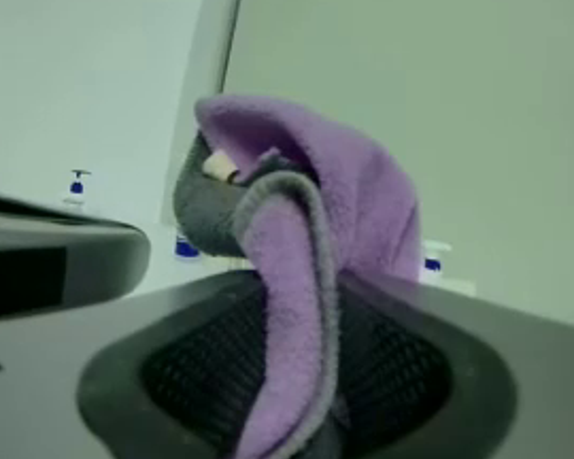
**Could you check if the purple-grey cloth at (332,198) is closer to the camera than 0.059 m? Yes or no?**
No

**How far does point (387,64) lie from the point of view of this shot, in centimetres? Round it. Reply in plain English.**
Measured from the camera, point (387,64) is 79 cm away.

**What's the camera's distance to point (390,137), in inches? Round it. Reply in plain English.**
From the lens, point (390,137) is about 33 in away.

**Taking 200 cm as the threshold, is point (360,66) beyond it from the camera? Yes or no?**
No

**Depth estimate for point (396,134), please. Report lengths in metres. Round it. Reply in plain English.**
The estimated depth of point (396,134) from the camera is 0.83 m.

